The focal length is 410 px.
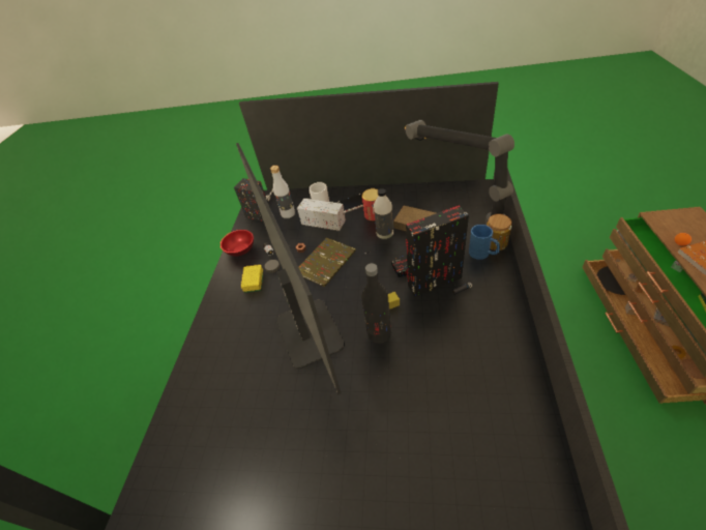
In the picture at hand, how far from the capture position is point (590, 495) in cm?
87.6

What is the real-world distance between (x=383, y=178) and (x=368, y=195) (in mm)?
524

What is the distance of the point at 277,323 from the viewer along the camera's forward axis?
52.30 inches

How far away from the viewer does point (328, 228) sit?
1.632 m

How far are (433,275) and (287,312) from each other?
0.496 meters

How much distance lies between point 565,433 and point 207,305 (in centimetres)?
115.2

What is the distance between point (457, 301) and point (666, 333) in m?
1.444

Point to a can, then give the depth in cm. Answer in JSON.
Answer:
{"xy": [369, 203], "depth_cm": 157.0}

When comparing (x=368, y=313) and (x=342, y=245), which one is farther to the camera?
(x=342, y=245)

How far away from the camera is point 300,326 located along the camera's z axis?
3.997 ft

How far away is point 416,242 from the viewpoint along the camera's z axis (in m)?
1.172

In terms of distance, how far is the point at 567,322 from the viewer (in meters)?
2.242

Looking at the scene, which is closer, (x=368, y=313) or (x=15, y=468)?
(x=368, y=313)

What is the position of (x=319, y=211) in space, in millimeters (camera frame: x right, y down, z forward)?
(-133, -210, 1581)

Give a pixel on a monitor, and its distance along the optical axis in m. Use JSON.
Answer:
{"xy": [291, 337], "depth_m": 1.284}

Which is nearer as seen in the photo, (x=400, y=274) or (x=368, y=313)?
(x=368, y=313)

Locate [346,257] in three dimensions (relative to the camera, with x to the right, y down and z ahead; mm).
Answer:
(-27, -30, 1501)

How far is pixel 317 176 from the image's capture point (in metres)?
2.086

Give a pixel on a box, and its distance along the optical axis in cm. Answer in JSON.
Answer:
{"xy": [436, 249], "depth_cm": 122.7}

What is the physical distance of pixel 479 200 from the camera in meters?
1.649
